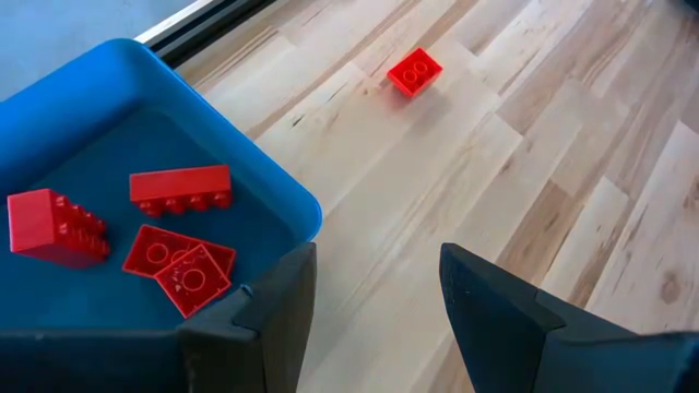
Operator: L/R offset to the blue tray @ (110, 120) from the tips? A rough figure will do.
Robot: left by 20 centimeters
Operator: Which way is the small red block @ (192, 280) from the gripper, left or right?
Robot: left
Operator: What up/down adjustment of the end effector, in its own frame, centers it on the small red block @ (192, 280)? A rough figure will do.
Robot: down by 6 centimeters
Operator: From the fingertips, how far forward (along the gripper axis) is the small red block @ (192, 280)? A rough figure will do.
Robot: 9 centimeters
Operator: how far ahead of the gripper tips is the blue tray along its axis
A rough figure will do.
Robot: 18 centimeters
